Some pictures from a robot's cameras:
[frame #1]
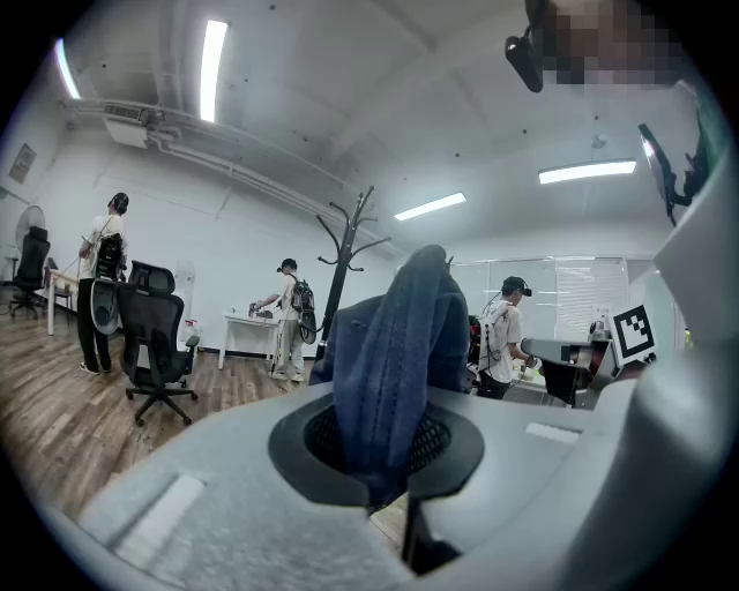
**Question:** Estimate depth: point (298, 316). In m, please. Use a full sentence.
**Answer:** Seen from the camera, point (298, 316) lies at a depth of 2.20 m.

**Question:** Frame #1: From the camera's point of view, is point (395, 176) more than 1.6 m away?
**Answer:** Yes

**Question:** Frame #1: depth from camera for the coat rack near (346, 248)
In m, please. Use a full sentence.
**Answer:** Seen from the camera, the coat rack near (346, 248) lies at a depth of 0.82 m.

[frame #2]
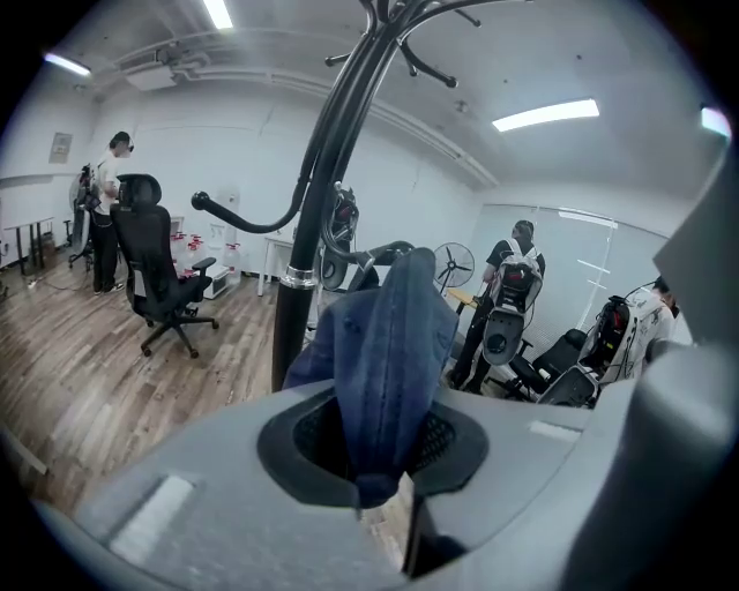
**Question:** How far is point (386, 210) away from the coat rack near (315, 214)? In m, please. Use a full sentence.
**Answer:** Taking depth into account, point (386, 210) and the coat rack near (315, 214) are 2.82 m apart.

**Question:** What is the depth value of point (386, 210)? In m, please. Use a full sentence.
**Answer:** The estimated depth of point (386, 210) from the camera is 2.69 m.

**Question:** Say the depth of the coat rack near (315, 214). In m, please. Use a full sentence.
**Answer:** Measured from the camera, the coat rack near (315, 214) is 0.19 m away.

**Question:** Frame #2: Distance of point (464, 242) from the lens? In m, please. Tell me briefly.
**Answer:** Along the camera's viewing axis, point (464, 242) is 3.26 m out.

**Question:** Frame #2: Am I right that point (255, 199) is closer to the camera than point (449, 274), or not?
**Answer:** Yes

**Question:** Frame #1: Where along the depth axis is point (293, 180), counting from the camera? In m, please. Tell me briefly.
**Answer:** The camera is separated from point (293, 180) by 2.76 m.

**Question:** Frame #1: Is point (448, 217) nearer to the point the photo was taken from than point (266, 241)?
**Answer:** No

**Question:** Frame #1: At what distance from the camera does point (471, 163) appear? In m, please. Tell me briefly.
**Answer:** By my estimate, point (471, 163) is 2.24 m from the camera.

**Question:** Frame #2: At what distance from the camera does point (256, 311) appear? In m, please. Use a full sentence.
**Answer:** The estimated depth of point (256, 311) from the camera is 1.76 m.

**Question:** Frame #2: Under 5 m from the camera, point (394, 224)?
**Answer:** Yes

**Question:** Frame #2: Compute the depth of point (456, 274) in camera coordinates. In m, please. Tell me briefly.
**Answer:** By my estimate, point (456, 274) is 2.99 m from the camera.

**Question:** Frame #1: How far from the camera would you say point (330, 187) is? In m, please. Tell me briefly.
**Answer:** In camera coordinates, point (330, 187) has a depth of 3.22 m.

